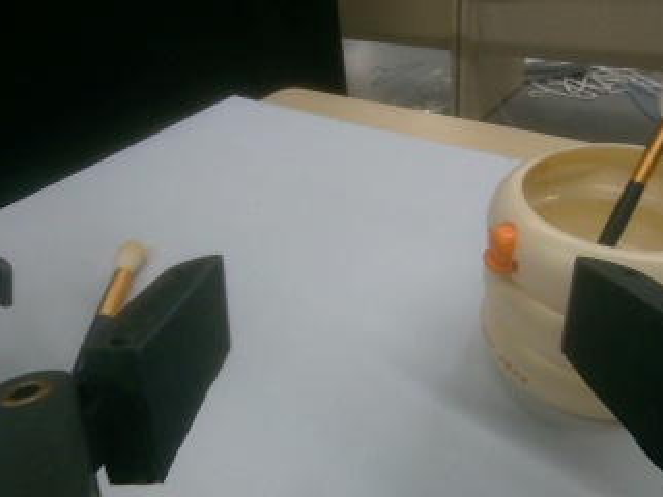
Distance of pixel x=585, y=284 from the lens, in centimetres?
about 8.9 centimetres
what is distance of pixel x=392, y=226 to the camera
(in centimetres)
about 34.2 centimetres
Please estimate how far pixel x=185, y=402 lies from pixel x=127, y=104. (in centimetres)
about 93.9 centimetres
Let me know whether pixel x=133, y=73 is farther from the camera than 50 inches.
no
